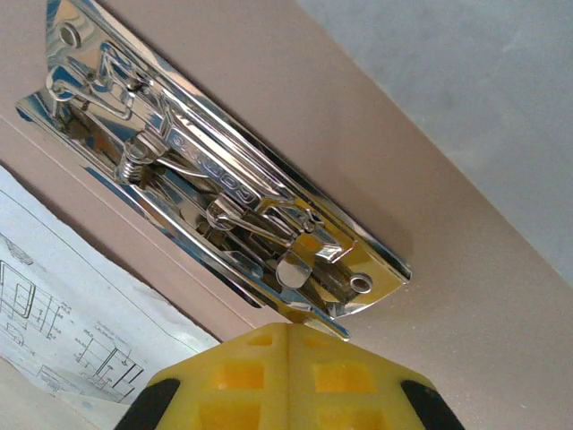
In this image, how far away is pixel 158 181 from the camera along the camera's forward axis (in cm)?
8.7

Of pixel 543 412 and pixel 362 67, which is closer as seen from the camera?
pixel 362 67

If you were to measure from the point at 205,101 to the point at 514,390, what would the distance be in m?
0.10

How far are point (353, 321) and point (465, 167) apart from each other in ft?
0.17

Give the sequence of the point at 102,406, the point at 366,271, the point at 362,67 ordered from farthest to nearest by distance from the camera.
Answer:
the point at 102,406, the point at 366,271, the point at 362,67

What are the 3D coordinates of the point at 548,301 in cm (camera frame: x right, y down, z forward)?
(5.3, 1.7, 6.9)

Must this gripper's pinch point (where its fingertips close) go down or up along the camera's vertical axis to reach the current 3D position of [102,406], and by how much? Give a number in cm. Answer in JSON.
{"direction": "down", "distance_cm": 9.2}

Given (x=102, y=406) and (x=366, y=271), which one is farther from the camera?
(x=102, y=406)

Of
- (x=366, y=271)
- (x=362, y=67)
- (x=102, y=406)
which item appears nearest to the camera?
(x=362, y=67)

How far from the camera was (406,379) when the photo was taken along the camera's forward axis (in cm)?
6.4

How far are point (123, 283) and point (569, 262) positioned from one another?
13.1 cm

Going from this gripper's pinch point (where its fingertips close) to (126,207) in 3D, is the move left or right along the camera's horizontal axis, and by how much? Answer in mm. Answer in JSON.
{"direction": "left", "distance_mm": 48}

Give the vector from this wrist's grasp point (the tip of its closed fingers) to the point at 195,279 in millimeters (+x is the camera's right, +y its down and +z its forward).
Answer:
(-29, -13, 16)

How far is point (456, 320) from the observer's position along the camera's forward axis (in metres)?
0.08

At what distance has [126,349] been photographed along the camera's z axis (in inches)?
6.33

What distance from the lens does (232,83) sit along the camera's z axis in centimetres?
7.0

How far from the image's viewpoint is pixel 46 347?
20.5 centimetres

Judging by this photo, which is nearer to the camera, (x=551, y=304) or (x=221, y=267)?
(x=551, y=304)

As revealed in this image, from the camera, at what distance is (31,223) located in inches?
5.18

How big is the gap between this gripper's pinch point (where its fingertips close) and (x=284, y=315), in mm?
7

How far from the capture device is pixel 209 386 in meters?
0.06

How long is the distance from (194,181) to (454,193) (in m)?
0.06

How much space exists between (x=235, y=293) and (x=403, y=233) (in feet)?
0.18

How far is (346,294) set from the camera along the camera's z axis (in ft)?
0.29

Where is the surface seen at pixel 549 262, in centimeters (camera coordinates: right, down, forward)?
(4.9, 0.9, 6.5)

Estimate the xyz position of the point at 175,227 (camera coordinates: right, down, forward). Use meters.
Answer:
(-0.028, 0.003, 0.090)
